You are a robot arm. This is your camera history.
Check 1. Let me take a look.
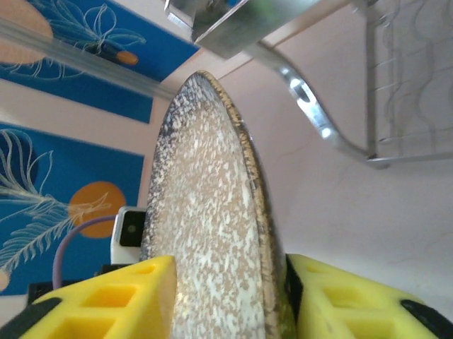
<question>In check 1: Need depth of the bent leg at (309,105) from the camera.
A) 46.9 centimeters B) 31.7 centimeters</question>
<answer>B</answer>
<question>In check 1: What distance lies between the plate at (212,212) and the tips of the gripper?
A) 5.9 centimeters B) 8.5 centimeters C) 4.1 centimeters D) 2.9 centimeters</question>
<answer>A</answer>
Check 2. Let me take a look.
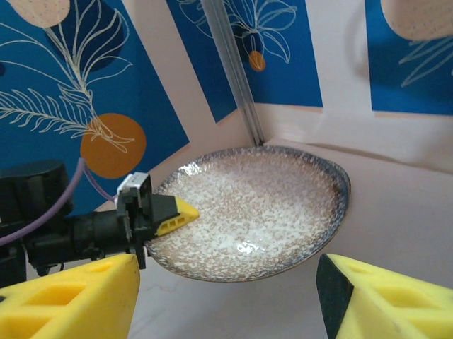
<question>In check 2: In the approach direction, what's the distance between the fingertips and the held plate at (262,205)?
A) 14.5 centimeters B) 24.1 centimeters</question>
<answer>B</answer>
